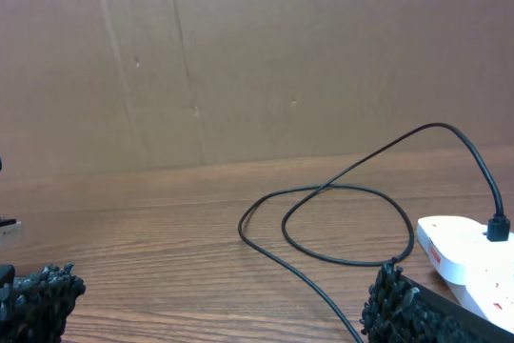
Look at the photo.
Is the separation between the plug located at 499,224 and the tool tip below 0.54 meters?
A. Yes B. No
A
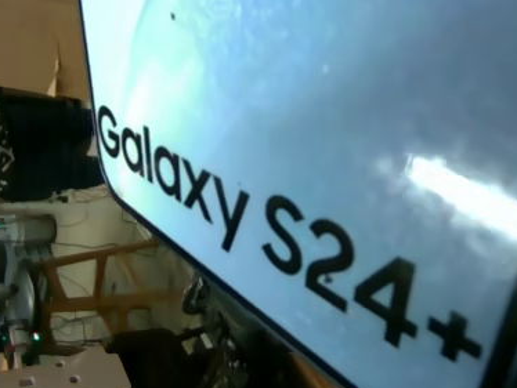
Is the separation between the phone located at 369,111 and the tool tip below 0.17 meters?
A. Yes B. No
A
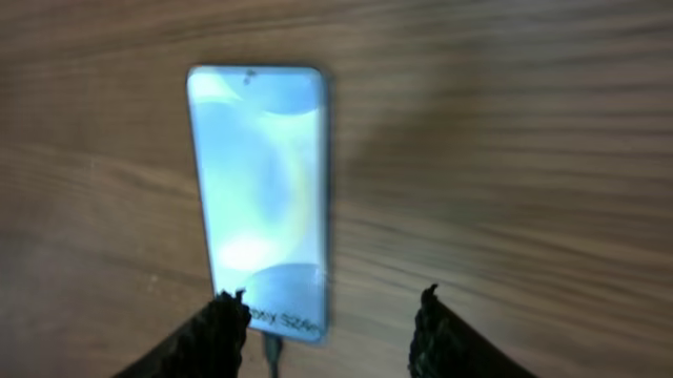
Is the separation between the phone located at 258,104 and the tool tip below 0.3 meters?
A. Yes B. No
A
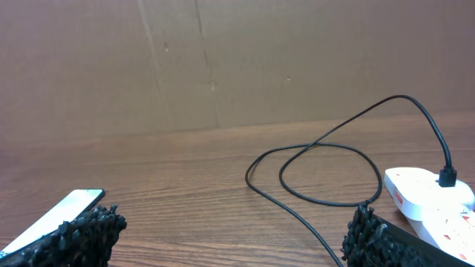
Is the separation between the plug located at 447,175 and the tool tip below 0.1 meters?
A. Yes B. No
B
